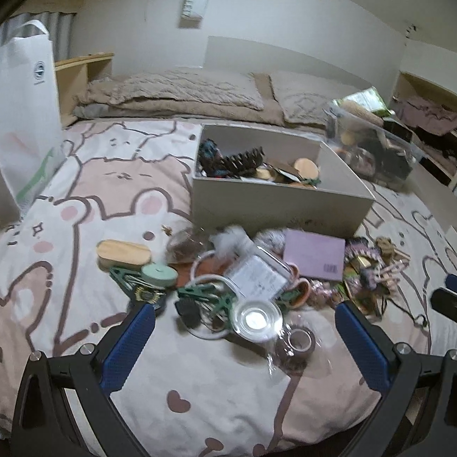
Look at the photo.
Prompt: How much jaw opening does the purple card require?
(A) 6.7 cm
(B) 13.6 cm
Response: (A) 6.7 cm

